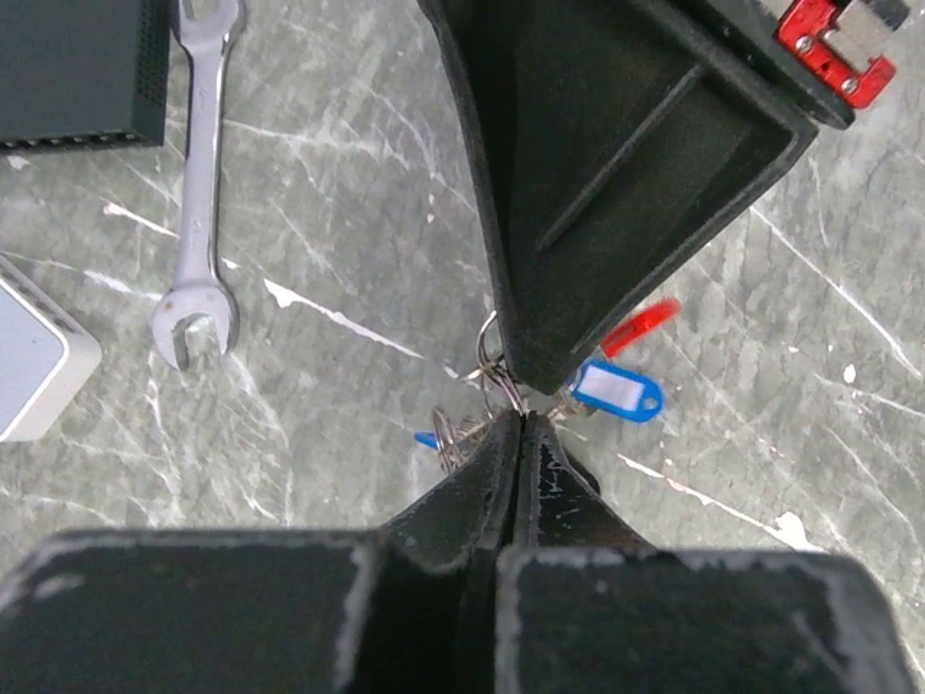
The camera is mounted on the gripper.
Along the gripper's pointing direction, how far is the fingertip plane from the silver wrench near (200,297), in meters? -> I'd say 0.153m.
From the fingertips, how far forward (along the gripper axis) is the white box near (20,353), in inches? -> 4.9in in the pointing direction.
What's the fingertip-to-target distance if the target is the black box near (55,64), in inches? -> That's about 14.9in.
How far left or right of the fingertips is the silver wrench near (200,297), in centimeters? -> Maybe 18.8cm left.
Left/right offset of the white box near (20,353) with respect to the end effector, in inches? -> 11.1in left.
